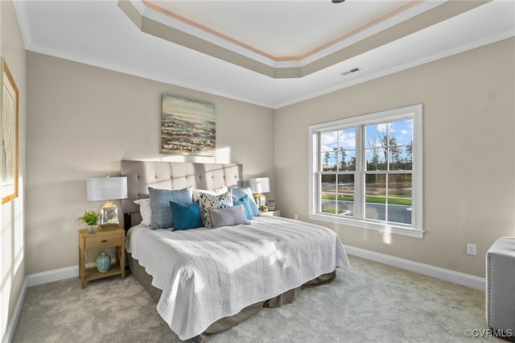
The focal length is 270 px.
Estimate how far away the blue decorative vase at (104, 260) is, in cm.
301.2
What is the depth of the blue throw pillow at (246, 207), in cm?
359.4
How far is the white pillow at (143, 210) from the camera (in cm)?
322.9
